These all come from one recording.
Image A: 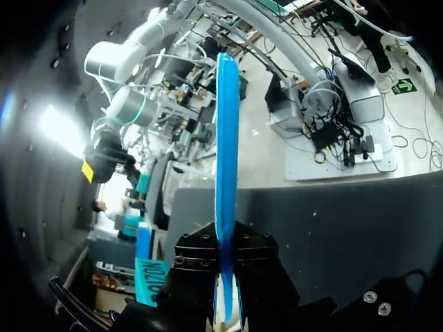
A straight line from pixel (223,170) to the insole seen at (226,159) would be 0.5 cm long.
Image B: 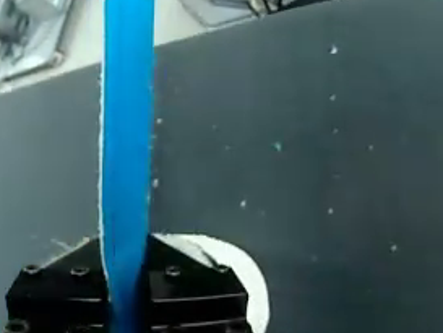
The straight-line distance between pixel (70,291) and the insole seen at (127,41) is 5.9 cm.
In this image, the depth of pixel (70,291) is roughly 7.2 cm.
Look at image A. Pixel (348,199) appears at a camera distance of 13.7 cm.
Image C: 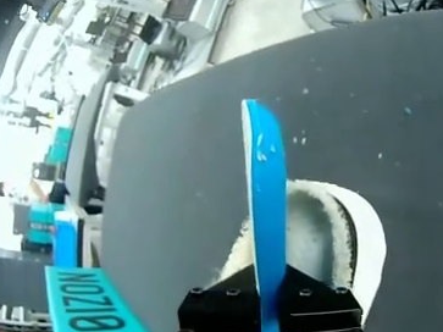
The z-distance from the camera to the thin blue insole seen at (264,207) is 8.2 cm.
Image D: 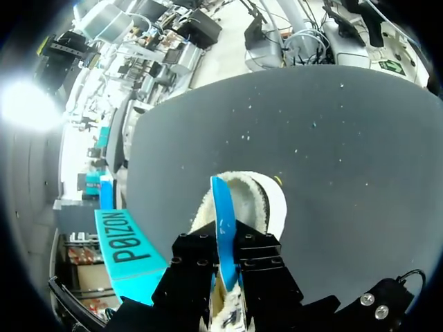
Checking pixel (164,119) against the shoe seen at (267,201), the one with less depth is the shoe seen at (267,201).
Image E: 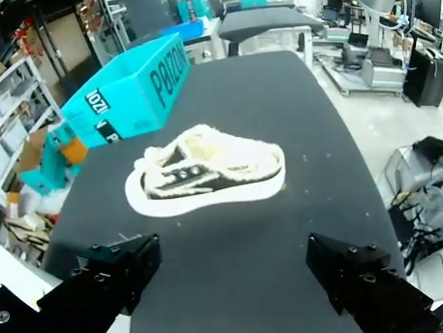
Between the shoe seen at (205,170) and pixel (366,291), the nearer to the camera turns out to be pixel (366,291).
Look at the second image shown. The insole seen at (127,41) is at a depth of 6.2 cm.
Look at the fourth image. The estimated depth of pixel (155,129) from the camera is 36.7 cm.
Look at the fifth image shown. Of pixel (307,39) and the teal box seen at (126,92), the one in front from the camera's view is the teal box seen at (126,92).
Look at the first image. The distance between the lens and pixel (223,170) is 7.0 cm.
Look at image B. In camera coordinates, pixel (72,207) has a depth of 25.4 cm.
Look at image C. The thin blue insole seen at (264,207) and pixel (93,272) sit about 60.8 cm from each other.
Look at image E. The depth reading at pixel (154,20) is 129.8 cm.
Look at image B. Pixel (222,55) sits 22.3 cm from the camera.
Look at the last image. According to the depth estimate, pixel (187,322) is 20.5 cm from the camera.
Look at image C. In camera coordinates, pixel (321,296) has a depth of 7.5 cm.
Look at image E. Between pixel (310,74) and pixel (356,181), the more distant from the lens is pixel (310,74).
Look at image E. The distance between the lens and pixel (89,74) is 270.9 cm.
